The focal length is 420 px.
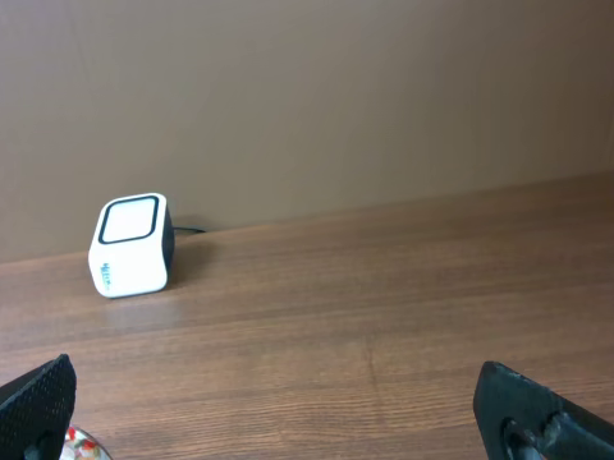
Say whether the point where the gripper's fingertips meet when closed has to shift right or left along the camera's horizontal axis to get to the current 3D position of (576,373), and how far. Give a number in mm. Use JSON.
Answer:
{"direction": "right", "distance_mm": 208}

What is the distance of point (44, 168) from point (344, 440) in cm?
54.2

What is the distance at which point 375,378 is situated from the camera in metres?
0.34

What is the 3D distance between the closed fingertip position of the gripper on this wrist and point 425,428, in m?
0.24

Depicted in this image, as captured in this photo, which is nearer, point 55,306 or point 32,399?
point 32,399

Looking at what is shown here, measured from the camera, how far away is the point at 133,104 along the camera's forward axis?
1.782 feet

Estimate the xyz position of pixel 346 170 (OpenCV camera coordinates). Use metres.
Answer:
(0.056, -0.087, 0.614)

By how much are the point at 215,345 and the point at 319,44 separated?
1.292 ft

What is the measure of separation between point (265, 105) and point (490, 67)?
30.6 centimetres

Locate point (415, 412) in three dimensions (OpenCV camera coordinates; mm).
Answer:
(78, 132, 306)

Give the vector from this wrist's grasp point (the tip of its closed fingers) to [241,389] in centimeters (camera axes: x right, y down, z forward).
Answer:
(-4.7, 9.8, 24.6)

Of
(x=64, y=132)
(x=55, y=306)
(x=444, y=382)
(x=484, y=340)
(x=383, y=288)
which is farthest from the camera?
(x=64, y=132)

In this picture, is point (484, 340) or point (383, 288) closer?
point (484, 340)

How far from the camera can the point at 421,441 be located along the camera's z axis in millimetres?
285

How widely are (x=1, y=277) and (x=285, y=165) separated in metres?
0.45

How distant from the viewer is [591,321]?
0.37 meters

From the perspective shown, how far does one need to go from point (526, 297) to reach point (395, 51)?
342mm

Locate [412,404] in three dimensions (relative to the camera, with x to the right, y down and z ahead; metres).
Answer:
(0.077, 0.129, 0.312)

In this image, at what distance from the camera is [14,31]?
1.608 ft

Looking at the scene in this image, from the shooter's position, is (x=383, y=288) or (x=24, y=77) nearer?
(x=383, y=288)

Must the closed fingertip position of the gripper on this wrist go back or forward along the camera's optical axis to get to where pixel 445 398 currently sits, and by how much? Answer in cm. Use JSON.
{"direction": "forward", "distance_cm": 22.1}

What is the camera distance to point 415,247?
1.711 feet

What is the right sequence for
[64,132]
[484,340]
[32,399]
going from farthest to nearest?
1. [64,132]
2. [484,340]
3. [32,399]

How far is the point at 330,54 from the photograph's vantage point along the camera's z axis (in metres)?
0.54

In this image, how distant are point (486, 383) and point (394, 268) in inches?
15.45

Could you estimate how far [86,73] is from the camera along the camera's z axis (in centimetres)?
52.0

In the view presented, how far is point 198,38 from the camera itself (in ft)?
1.70
